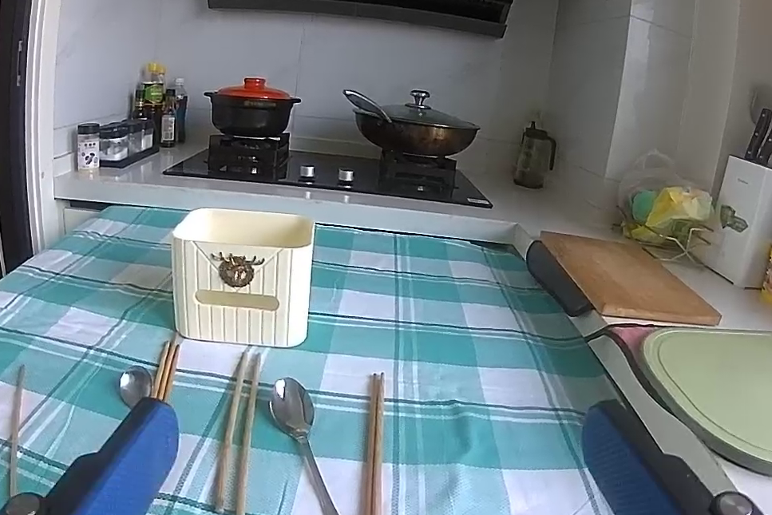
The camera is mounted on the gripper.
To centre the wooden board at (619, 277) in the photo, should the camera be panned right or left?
right
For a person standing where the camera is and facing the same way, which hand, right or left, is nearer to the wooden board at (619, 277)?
right
